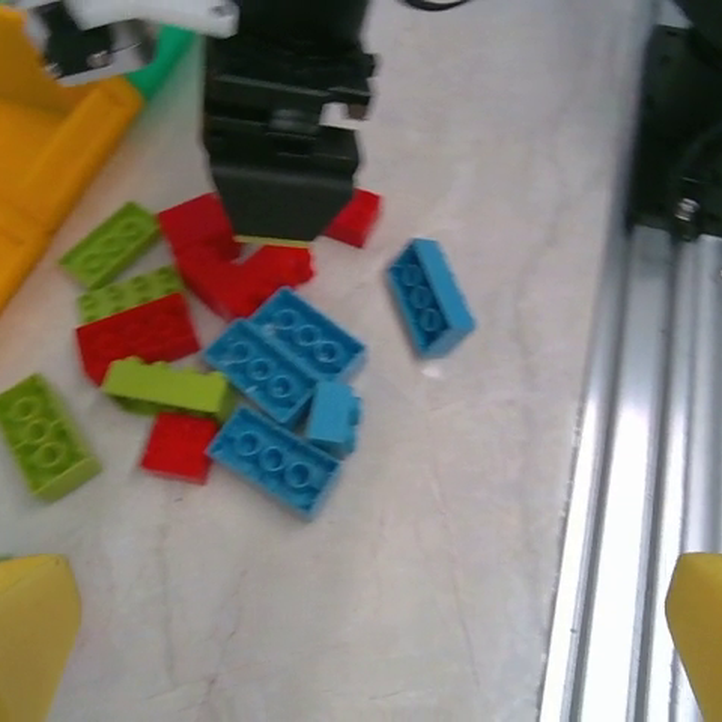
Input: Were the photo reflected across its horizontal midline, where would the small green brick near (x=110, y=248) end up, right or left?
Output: left
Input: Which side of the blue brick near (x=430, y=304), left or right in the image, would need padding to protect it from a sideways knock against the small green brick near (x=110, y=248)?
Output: left
